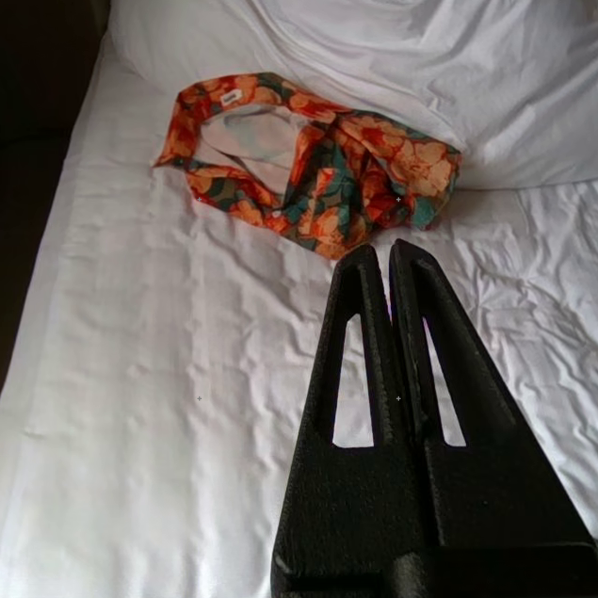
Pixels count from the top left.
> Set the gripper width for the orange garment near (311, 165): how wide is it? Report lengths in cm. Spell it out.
Twenty-one centimetres.
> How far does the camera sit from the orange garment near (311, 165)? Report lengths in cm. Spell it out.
Eighty-two centimetres.
